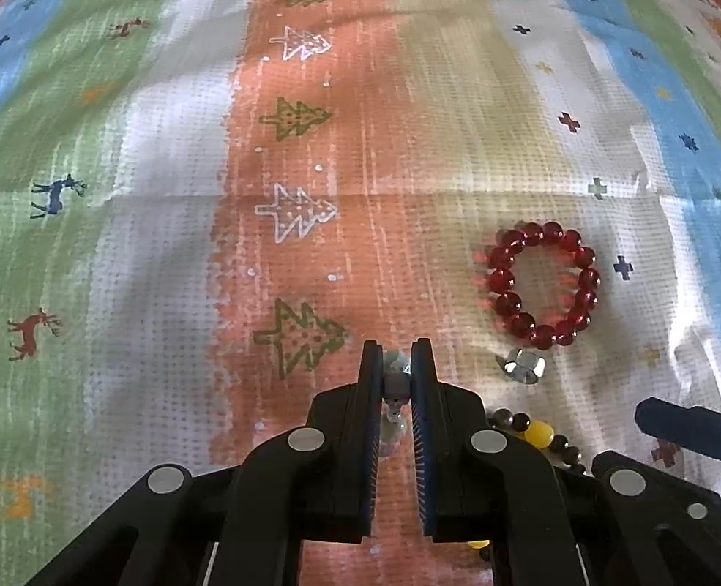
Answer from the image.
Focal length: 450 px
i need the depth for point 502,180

Somewhere near 25.5 cm.

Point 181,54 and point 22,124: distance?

~12.5 cm

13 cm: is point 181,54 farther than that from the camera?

Yes

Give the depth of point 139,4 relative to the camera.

It's about 28.0 cm away.

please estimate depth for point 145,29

Close to 27.1 cm.

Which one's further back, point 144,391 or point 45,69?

Point 45,69 is farther.

